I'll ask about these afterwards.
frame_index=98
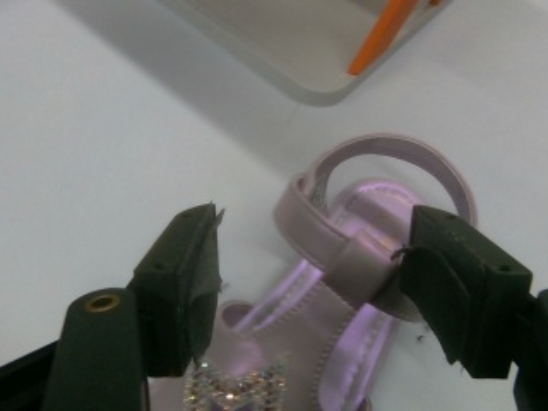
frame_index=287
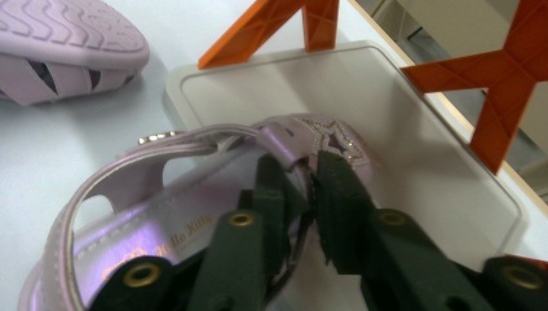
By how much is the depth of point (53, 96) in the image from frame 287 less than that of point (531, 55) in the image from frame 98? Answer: 0.138 metres
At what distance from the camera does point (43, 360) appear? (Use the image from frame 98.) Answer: 0.061 metres
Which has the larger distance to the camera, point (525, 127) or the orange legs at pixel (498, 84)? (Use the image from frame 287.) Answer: point (525, 127)
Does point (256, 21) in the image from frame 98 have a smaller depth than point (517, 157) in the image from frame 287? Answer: yep
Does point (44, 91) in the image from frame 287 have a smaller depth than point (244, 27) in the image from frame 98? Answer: yep
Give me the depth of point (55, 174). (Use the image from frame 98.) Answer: 0.189 metres
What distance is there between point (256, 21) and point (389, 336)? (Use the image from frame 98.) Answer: 0.209 metres
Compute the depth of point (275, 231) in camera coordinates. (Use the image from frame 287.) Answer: 0.075 metres
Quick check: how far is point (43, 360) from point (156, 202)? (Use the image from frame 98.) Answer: 0.131 metres
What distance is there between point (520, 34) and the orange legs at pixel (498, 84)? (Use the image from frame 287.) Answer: 0.043 metres
